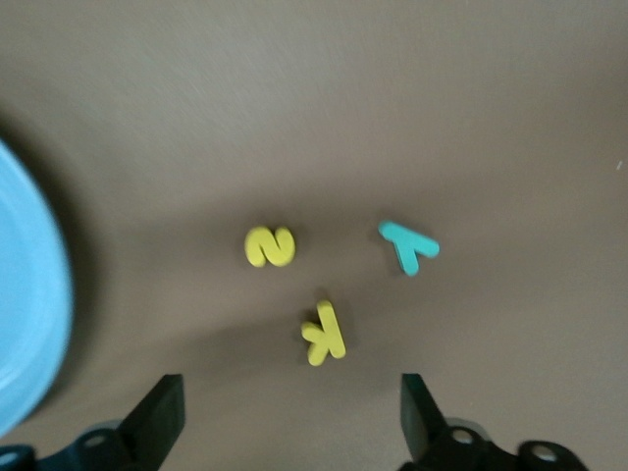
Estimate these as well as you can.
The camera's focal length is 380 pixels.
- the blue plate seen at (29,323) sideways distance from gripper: left: 5.1 in
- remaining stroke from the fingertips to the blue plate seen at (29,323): 0.8 in
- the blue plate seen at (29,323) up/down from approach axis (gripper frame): up: 0.8 in
